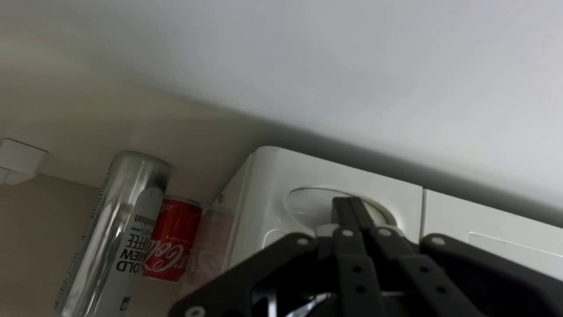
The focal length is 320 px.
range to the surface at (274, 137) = 22.9 cm.
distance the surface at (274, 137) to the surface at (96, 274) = 18.7 cm.
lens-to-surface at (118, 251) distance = 27.5 cm.
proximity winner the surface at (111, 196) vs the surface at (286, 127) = The surface at (286, 127).
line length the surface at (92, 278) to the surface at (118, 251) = 2.7 cm.
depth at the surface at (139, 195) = 29.0 cm.
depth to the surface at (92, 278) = 26.4 cm.
